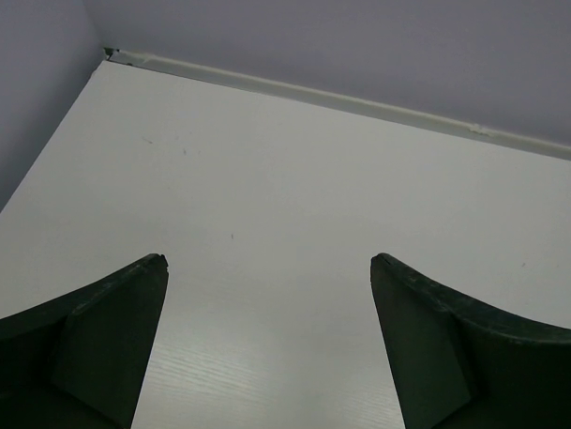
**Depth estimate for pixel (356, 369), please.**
about 0.379m

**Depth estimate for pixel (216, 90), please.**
about 0.561m

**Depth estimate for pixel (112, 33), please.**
about 0.586m

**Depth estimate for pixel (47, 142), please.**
about 0.520m

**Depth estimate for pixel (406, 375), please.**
about 0.109m

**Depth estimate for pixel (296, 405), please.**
about 0.359m

